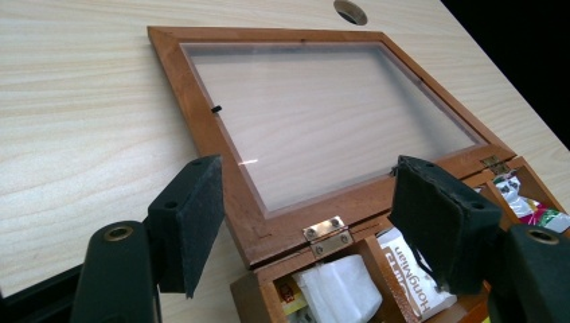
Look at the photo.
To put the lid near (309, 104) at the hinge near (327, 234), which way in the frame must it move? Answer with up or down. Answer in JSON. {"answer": "down"}
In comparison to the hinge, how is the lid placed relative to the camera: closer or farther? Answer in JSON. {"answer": "farther"}
